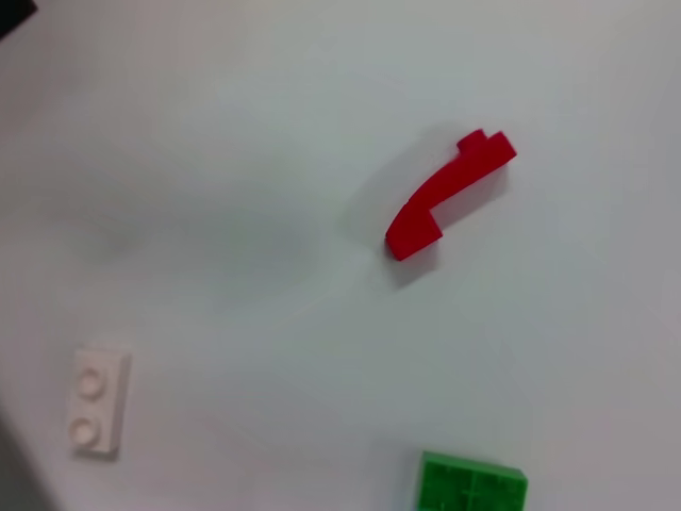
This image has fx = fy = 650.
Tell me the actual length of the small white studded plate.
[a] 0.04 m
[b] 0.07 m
[a] 0.04 m
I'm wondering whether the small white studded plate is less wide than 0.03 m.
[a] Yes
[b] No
[a] Yes
